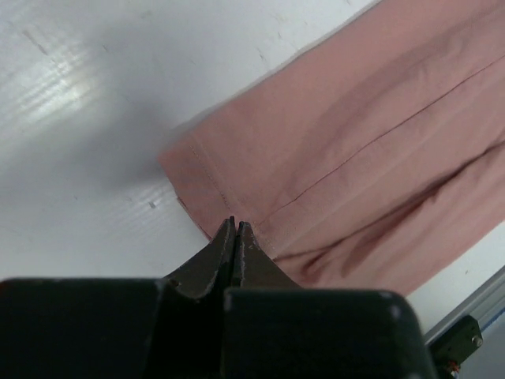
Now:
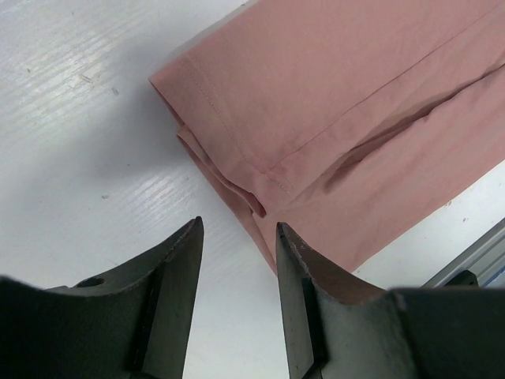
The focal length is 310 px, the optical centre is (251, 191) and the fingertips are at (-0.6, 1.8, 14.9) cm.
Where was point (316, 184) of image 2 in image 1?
[326, 264]
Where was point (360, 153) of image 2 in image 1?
[375, 232]
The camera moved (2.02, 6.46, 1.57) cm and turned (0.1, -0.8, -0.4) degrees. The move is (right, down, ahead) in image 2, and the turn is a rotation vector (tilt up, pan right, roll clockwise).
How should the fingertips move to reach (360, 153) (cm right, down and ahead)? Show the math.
Match in image 1: (375, 232)
Lens distortion: small
Without the rotation = (375, 232) rotated by (-0.1, 0.8, 0.4) degrees = (380, 234)
Parallax in y = 234 − 153 = 81 px
Pixels from centre = 234 − 191 = 43 px
Depth = (focal length × move down − pixels from centre × move ahead) ÷ parallax = (310 × 6.46 − 43 × 1.57) ÷ 81 = (2002.6 − 67.51) ÷ 81 = 1935.09 ÷ 81 = 23.9 cm
Right of the camera = (x − centre x) × depth ÷ focal length = (360 − 251) × 23.9 ÷ 310 = 8.4 cm
Down from the camera = (y − centre y) × depth ÷ focal length = (153 − 191) × 23.9 ÷ 310 = -2.9 cm
From the fingertips = (right, down, depth) − fingertips = (8.4, -2.9, 23.9) − (-0.6, 1.8, 14.9) = (9.0, -4.7, 9.0) cm
Between the fingers? no
